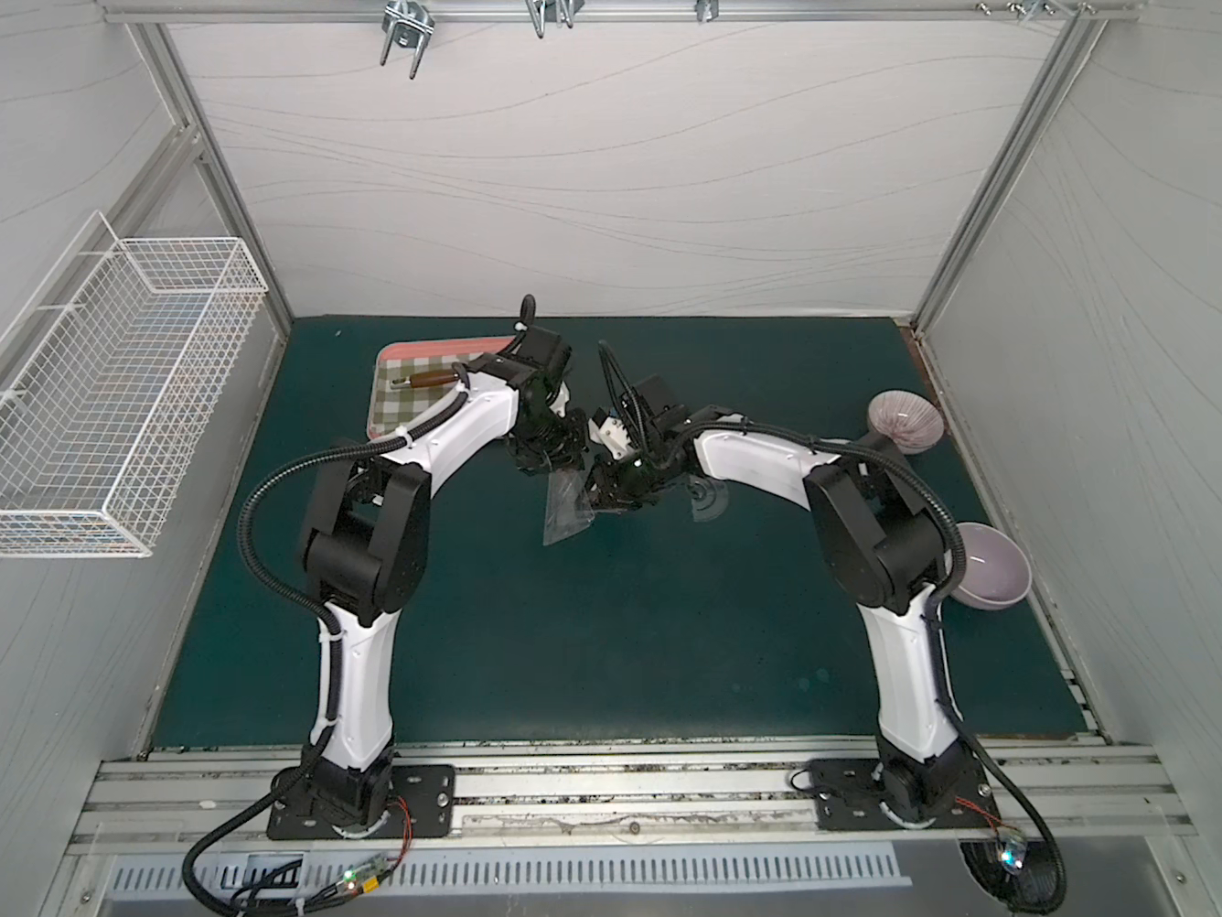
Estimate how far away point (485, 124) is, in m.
0.97
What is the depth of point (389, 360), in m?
1.17
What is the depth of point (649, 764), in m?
0.78
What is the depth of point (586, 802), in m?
0.76
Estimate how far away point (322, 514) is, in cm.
55.0
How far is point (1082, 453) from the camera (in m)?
0.79
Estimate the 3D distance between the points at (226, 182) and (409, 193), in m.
0.27
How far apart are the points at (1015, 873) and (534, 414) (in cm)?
72.8
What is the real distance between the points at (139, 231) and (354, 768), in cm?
65.2
